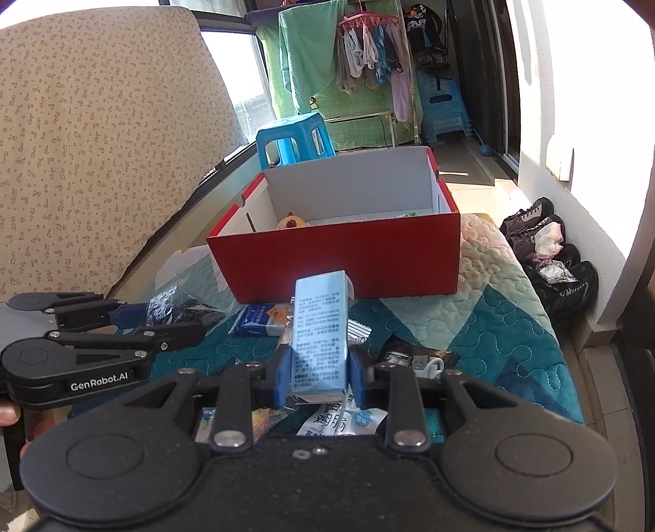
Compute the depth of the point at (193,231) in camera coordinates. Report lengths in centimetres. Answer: About 127.3 cm.
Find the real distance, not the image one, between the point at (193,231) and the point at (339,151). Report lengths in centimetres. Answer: Somewhere around 123.3 cm.
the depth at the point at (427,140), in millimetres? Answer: Looks like 1867 mm.
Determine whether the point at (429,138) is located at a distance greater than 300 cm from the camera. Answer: No.
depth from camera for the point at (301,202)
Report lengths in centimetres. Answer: Roughly 51.0 cm.
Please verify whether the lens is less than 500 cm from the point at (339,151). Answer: Yes.
